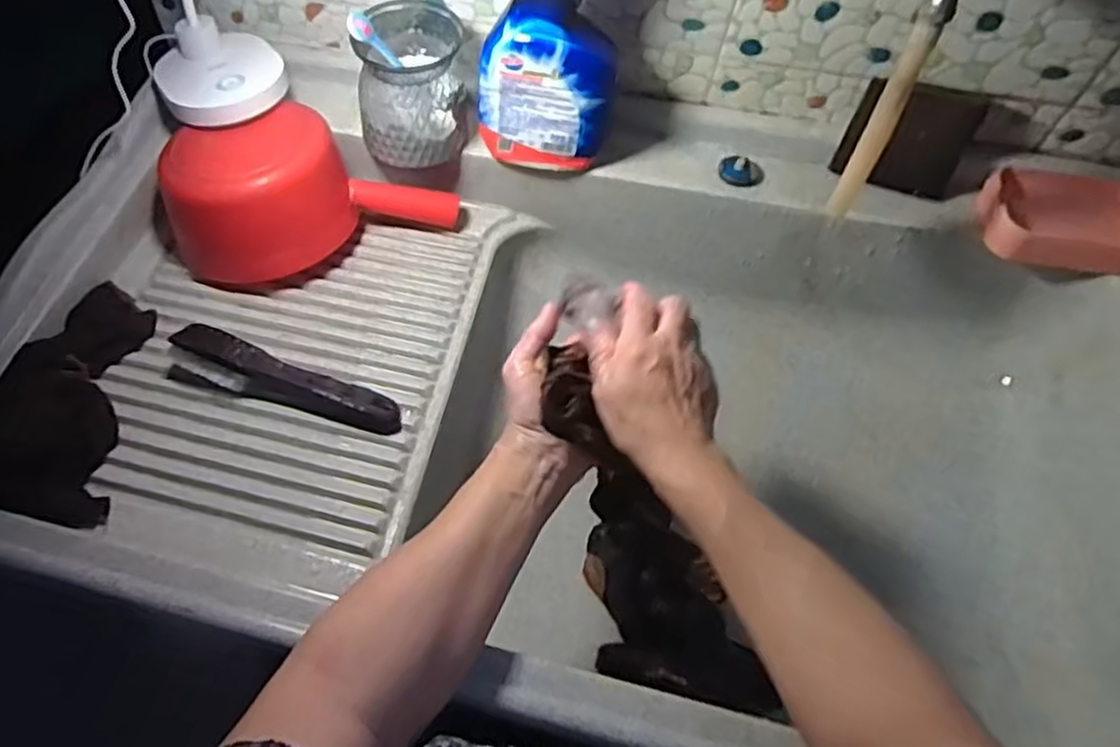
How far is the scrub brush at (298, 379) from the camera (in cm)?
64.3
